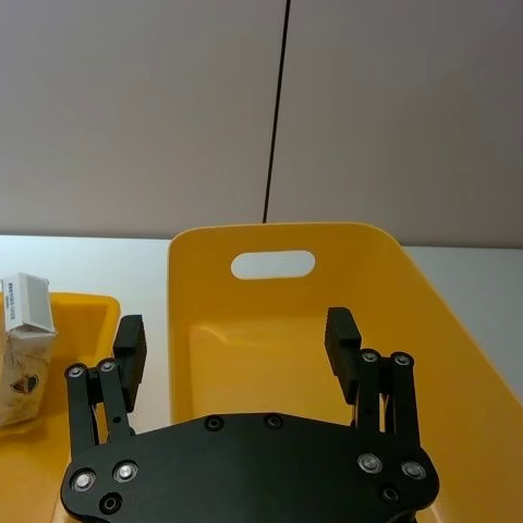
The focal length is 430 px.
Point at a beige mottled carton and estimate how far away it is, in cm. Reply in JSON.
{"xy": [19, 361], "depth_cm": 30.3}
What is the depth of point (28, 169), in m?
0.520
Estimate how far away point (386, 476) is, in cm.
10.4
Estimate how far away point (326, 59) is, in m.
0.438
